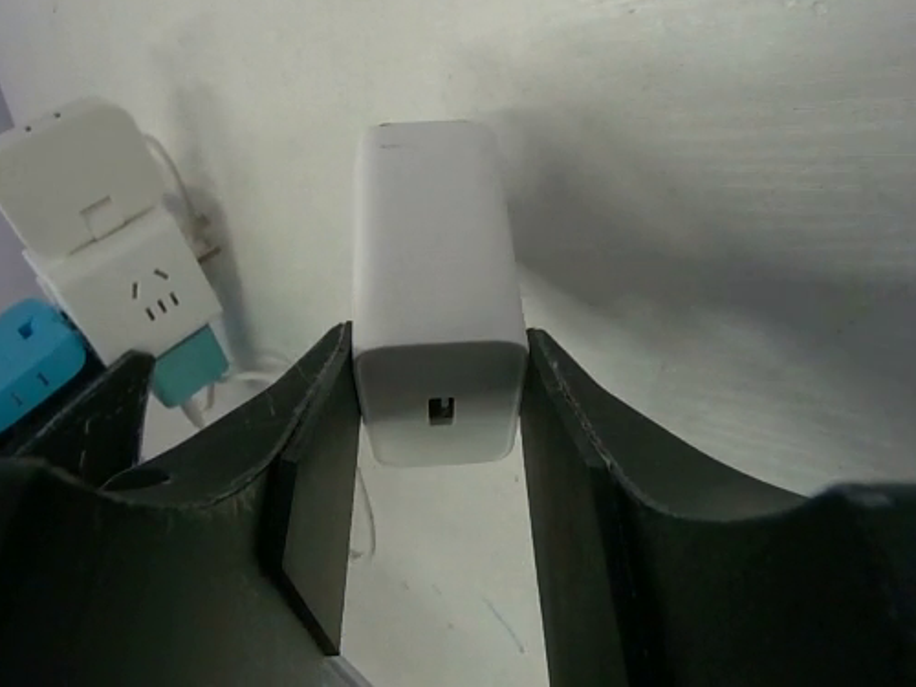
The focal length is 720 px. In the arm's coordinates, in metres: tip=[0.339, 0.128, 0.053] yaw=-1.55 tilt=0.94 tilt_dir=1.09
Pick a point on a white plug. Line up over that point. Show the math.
White plug: at (435, 294)
Spot straight below the gripper: (585, 279)
Gap right in the picture: about 0.008 m (measured parallel to the ground, though from here the point appears left of the landing spot)
Gap up in the picture: about 0.019 m (measured parallel to the ground, though from here the point appears below the landing spot)
Picture right, in the arm's axes = (cos(yaw), sin(yaw)) = (cos(-1.55), sin(-1.55)) = (0.021, -1.000)
Picture up, in the arm's axes = (-sin(yaw), cos(yaw)) = (1.000, 0.021)
Move = gap right * picture right + gap up * picture up = 0.008 * (0.021, -1.000) + 0.019 * (1.000, 0.021) = (0.019, -0.008) m
Target = tip + move = (0.339, 0.128) + (0.019, -0.008) = (0.358, 0.120) m
Distance to move = sqrt(0.019^2 + (-0.008)^2) = 0.021 m
Lined up before moving (within 0.02 m)? 0.021 >= 0.02, so no
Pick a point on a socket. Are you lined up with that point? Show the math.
Socket: at (141, 288)
Spot straight below the gripper: (585, 279)
Gap right in the picture: about -0.204 m
Gap up in the picture: about -0.073 m
Picture right, in the arm's axes = (cos(yaw), sin(yaw)) = (cos(-1.55), sin(-1.55)) = (0.021, -1.000)
Picture up, in the arm's axes = (-sin(yaw), cos(yaw)) = (1.000, 0.021)
Move = gap right * picture right + gap up * picture up = -0.204 * (0.021, -1.000) + (-0.073) * (1.000, 0.021) = (-0.077, 0.202) m
Target = tip + move = (0.339, 0.128) + (-0.077, 0.202) = (0.262, 0.330) m
Distance to move = sqrt((-0.077)^2 + 0.202^2) = 0.216 m
Lined up (within 0.02 m)? 0.216 >= 0.02, so no
